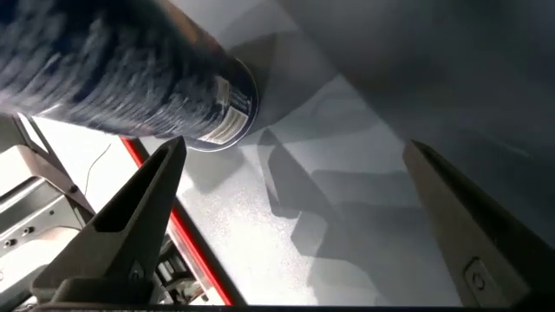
Q: depth from camera for point (25, 181)
A: 36.1 centimeters
Q: Depth ordering question: point (276, 129) in front of point (466, 185) relative to the camera?
A: No
Q: is point (414, 58) closer than 40 centimeters to the camera
A: Yes
Q: Depth check: which is nearer the camera, point (542, 189) or point (143, 215)?
A: Point (143, 215)
